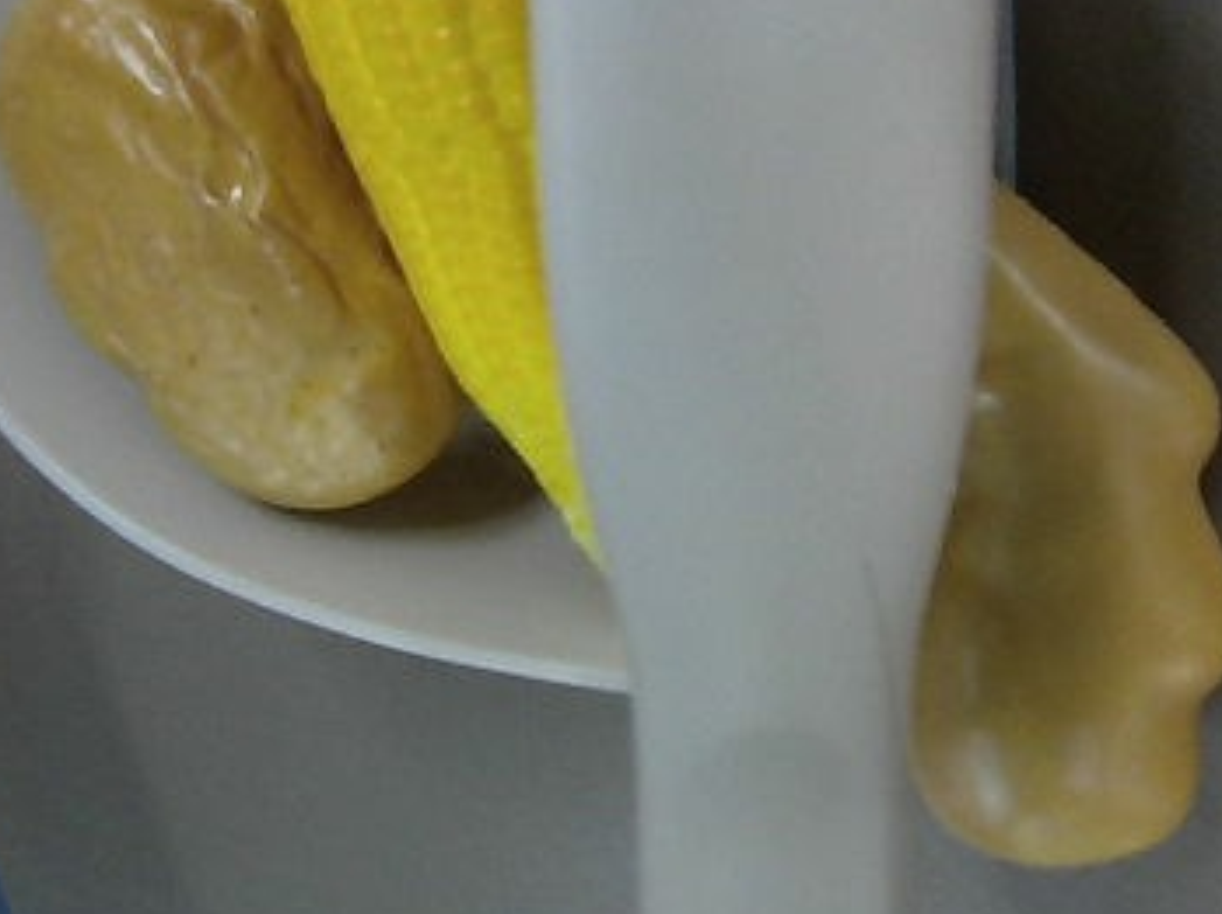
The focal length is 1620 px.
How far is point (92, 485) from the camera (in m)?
0.239
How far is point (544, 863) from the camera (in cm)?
28.8
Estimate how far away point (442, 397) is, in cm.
23.0
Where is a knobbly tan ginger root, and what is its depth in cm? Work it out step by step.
Location: (1083, 551)
Edge pixels: (1043, 865), (1140, 303)
Size in pixels = √((1140 - 1043)² + (865 - 303)²) = 570 px
True size ≈ 6.8 cm
Depth = focal length × true size / size in pixels = 1620 × 6.8 / 570 = 19.3 cm
